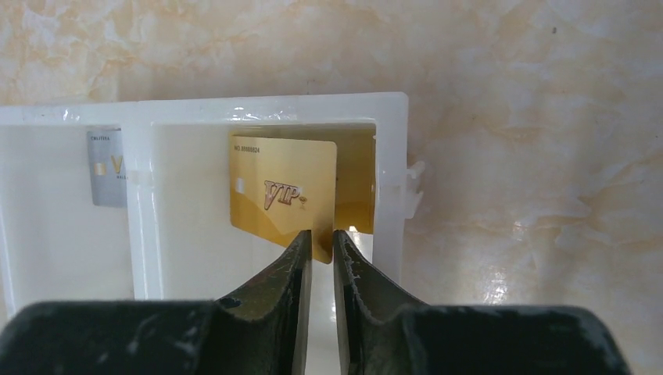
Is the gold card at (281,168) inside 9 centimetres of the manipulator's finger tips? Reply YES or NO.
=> YES
